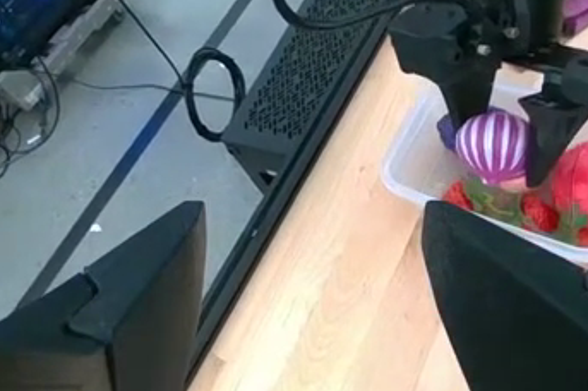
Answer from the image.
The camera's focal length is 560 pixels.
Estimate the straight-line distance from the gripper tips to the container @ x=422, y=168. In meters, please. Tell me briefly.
Measured from the fingertips, the container @ x=422, y=168 is 0.384 meters away.

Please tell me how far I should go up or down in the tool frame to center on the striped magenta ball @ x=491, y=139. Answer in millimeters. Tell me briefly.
The gripper should go 74 millimeters down.

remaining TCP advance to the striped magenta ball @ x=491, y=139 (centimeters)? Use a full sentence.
The approach-axis offset between the TCP and the striped magenta ball @ x=491, y=139 is 25.0 centimeters.

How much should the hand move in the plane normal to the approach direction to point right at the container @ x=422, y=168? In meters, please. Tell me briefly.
Move 0.120 meters to the right and 0.134 meters down.

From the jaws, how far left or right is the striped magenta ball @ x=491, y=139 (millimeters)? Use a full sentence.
The off-center distance of the striped magenta ball @ x=491, y=139 from the gripper centerline is 137 millimeters to the right.

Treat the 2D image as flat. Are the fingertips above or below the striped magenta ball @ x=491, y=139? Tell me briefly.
In the 2D image, the fingertips are below the striped magenta ball @ x=491, y=139.

